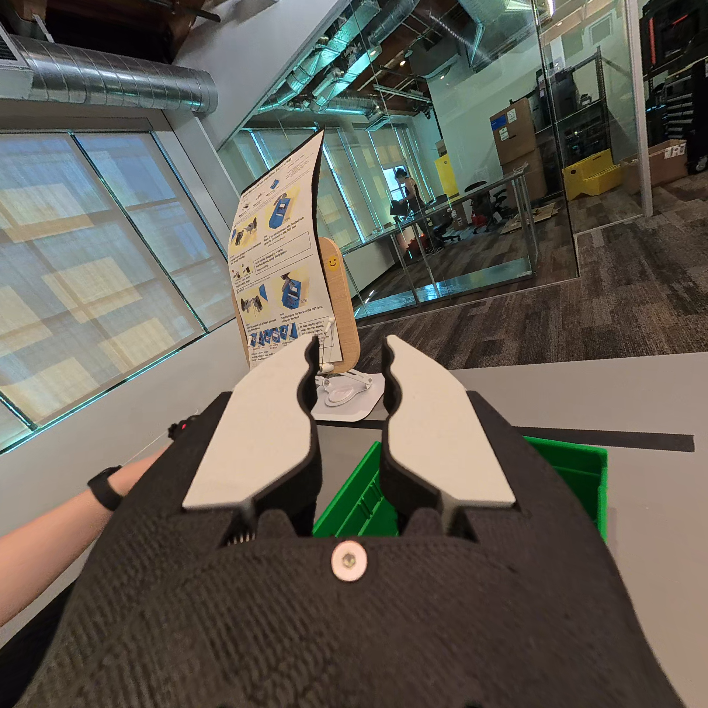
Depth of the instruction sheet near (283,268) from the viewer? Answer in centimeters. Around 55.6 cm
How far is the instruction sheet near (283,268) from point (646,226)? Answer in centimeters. Around 352.7 cm
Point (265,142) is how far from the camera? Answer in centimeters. Around 422.1 cm
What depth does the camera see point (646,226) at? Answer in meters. Around 2.611 m
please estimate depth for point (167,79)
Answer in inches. Around 98.5 in
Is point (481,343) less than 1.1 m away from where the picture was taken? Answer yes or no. No
